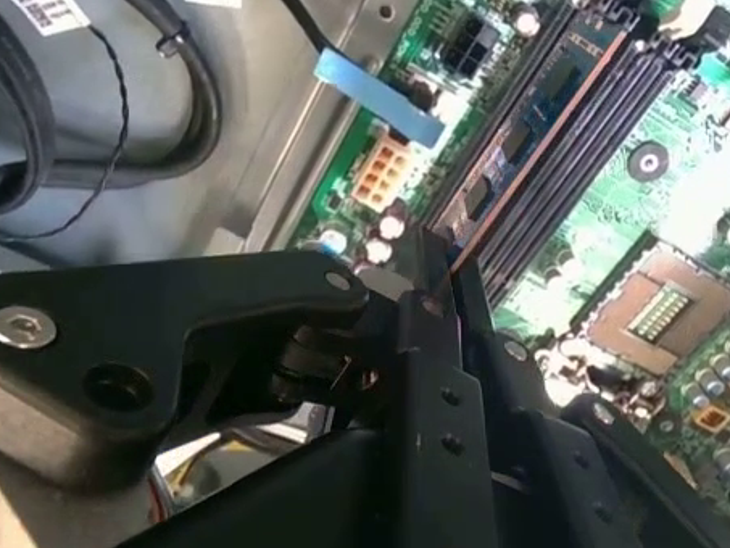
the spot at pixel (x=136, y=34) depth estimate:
187 mm
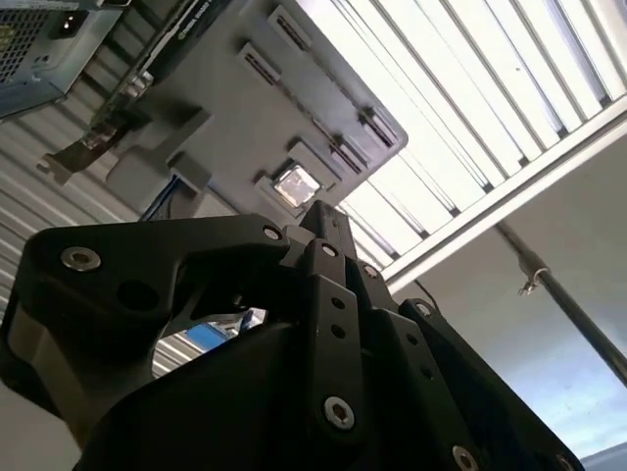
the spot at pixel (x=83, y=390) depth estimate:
62 mm
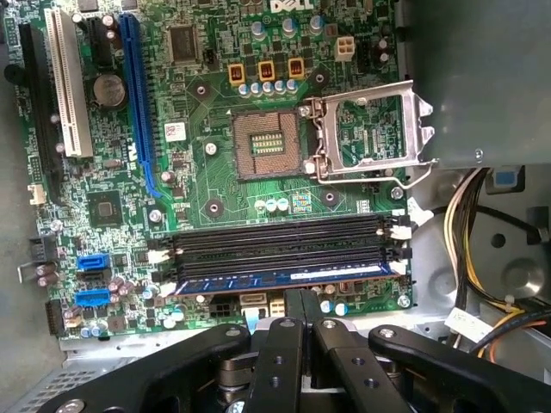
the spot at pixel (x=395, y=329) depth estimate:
116 mm
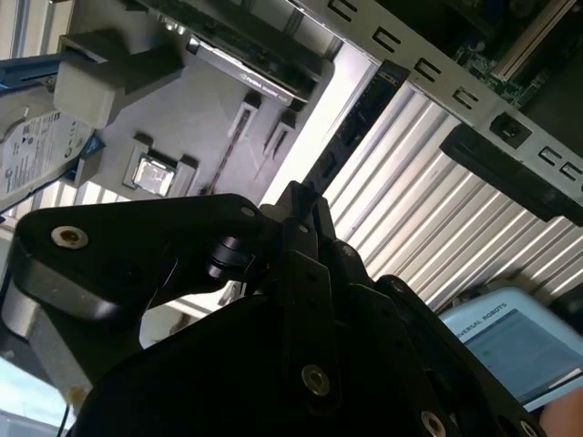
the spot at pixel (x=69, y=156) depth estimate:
307 mm
